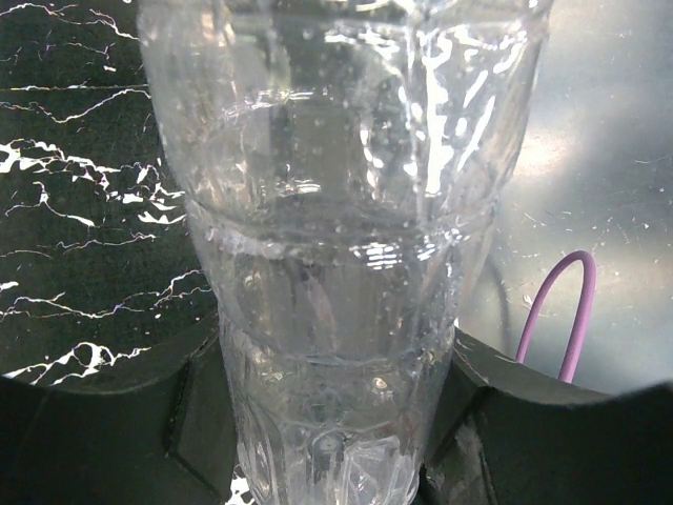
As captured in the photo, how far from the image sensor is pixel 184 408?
0.079 meters

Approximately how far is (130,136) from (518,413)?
1.104 feet

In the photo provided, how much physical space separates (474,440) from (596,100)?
0.442m

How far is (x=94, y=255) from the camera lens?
31.0 centimetres

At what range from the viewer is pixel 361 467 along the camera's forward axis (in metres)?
0.096

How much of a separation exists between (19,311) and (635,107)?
583 mm

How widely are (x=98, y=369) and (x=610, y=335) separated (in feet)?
1.547

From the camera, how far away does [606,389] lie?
0.412m

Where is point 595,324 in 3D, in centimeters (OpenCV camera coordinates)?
(25.9, 6.8, 40.8)

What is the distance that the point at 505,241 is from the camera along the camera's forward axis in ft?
1.256

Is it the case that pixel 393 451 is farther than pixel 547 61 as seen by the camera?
No

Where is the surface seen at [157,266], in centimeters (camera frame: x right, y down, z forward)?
(-14.2, 0.8, 32.1)

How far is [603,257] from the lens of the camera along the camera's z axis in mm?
408

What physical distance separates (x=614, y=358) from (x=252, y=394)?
445 mm

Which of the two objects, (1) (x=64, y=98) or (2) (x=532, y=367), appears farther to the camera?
(2) (x=532, y=367)

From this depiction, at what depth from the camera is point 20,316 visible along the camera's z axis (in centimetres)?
30.0

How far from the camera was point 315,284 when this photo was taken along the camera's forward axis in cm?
7.5

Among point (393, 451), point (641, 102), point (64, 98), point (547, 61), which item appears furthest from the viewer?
point (641, 102)

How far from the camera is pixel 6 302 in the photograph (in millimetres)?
298

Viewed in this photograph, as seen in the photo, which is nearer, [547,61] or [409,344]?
[409,344]

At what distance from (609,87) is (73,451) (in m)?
0.506

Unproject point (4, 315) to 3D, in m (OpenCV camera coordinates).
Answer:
(-0.245, 0.043, 0.298)

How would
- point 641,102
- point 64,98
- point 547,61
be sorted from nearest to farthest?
point 64,98 → point 547,61 → point 641,102
